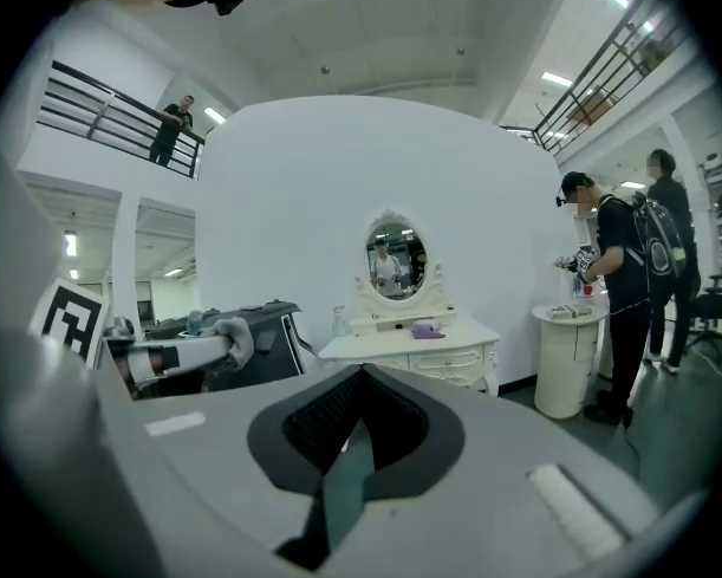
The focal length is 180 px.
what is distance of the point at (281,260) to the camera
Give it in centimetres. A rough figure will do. Approximately 137 cm.
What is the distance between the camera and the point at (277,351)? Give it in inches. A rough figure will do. Approximately 33 in.
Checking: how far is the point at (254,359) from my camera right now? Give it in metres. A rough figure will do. Approximately 0.72 m.
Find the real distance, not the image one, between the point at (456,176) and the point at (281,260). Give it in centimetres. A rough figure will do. Approximately 151 cm.
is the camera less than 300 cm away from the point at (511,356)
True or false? True.
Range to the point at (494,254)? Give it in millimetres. Approximately 1104 mm.
